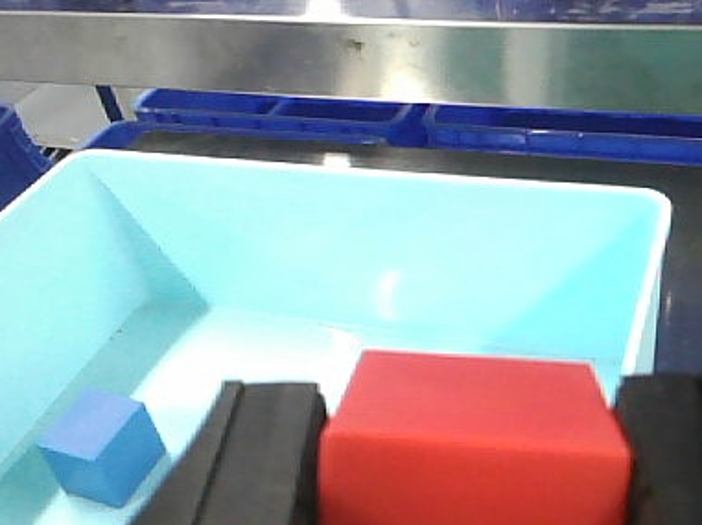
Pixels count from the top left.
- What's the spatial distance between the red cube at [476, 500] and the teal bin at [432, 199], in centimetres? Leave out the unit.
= 33.3
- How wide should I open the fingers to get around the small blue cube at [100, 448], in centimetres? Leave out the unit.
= 5.1
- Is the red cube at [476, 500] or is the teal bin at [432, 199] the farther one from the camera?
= teal bin
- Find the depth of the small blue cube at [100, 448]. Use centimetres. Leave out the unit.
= 40.1
